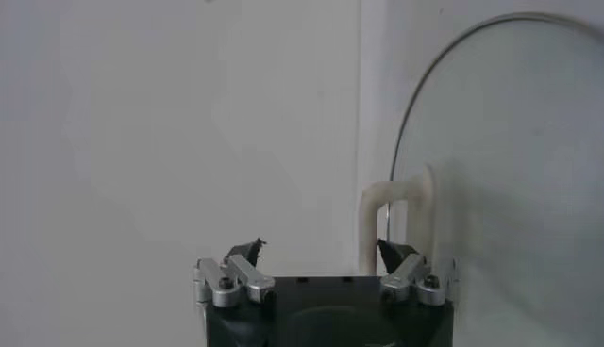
Measured from the camera, the spot at pixel (478, 270) is 20.5 centimetres away.
The picture puts the spot at pixel (539, 189) at a depth of 15.6 centimetres.
Looking at the spot at pixel (413, 289) and the spot at pixel (319, 197), the camera sits closer to the spot at pixel (413, 289).
